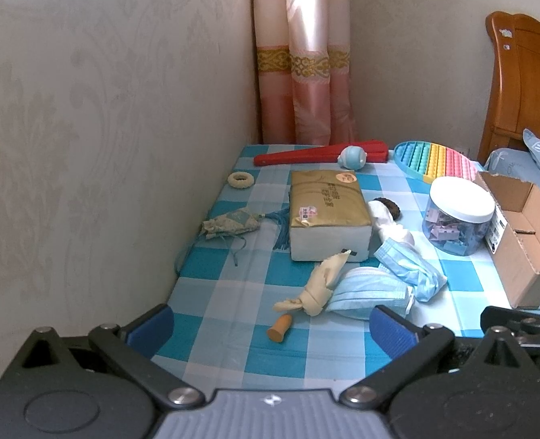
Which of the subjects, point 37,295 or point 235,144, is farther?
point 235,144

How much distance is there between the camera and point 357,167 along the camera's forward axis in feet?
1.734

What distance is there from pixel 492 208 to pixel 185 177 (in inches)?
15.81

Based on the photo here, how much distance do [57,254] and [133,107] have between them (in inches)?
5.72

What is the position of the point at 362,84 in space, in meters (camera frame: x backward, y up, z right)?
(-1.112, 0.562, 0.376)

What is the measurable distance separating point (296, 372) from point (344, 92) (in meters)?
0.693

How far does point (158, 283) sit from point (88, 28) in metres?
0.259

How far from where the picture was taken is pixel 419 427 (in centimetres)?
3.8

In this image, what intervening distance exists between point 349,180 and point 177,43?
0.281 m

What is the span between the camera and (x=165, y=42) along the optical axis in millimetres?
269

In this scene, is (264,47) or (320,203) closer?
(320,203)

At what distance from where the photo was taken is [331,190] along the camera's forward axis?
0.373 m

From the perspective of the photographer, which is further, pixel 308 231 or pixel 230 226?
pixel 230 226

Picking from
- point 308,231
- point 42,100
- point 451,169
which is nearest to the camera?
point 42,100

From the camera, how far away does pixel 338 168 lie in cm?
55.1

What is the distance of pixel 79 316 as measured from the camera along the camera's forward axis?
0.181 meters

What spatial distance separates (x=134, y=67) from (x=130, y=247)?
16.4 cm

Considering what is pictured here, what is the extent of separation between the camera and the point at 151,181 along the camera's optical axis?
11.23 inches

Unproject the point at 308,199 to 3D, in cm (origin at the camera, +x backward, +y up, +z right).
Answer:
(-35.9, 2.4, 4.6)

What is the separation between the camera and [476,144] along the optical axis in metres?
1.143

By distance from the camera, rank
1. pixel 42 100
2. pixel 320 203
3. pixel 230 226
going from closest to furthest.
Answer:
1. pixel 42 100
2. pixel 320 203
3. pixel 230 226

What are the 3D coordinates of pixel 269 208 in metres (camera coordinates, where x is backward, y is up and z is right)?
(-0.454, 0.016, -0.001)

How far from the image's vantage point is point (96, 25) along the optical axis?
16.3 centimetres
